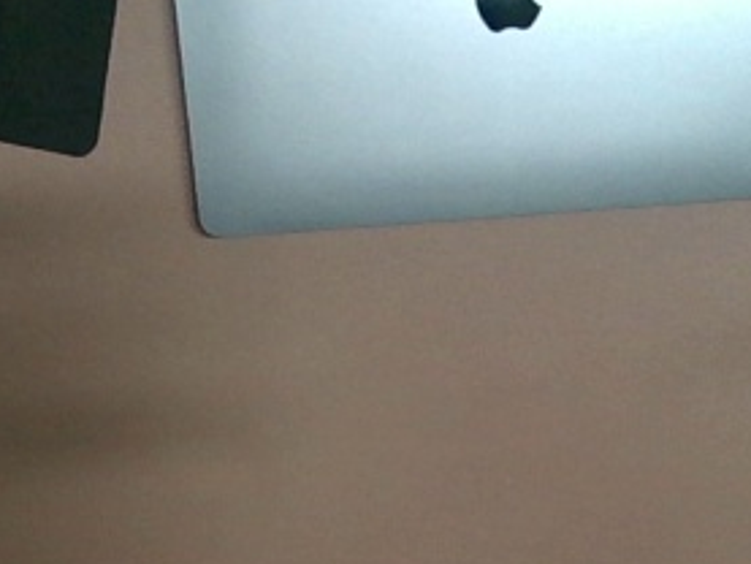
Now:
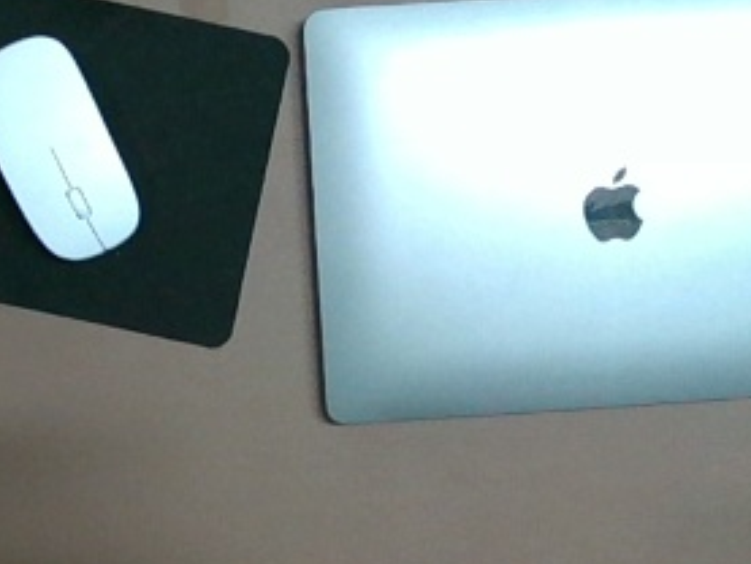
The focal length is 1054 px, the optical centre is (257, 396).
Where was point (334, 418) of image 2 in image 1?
[210, 232]
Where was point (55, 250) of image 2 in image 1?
out of view
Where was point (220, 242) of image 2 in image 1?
[77, 39]
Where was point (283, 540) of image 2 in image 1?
[163, 358]
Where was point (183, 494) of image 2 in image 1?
[56, 312]
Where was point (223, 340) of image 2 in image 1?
[88, 148]
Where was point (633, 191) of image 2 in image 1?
out of view
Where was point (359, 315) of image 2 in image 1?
[230, 119]
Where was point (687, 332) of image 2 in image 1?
[589, 133]
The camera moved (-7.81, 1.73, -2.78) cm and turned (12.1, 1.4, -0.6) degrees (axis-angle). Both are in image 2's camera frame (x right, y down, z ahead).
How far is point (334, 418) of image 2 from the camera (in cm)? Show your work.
Same point in image 1: (210, 232)
Lens distortion: small
With the camera's turn undone = (210, 232) rotated by (-12.1, -1.4, 0.6) degrees = (185, 455)
Parallax in x = 185 - 334 = -149 px
Pixels from centre = 185 - 257 = -72 px
Depth = (focal length * move right - pixels from centre * move ahead) / parallax = (1054 * (-7.81) - (-72) * (-2.78)) / (-149) = (-8231.74 - 200.16) / (-149) = -8431.9 / (-149) = 56.6 cm
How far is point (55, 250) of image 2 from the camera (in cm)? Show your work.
Same point in image 1: out of view, so can't triangulate
Depth ≈ 53.6 cm
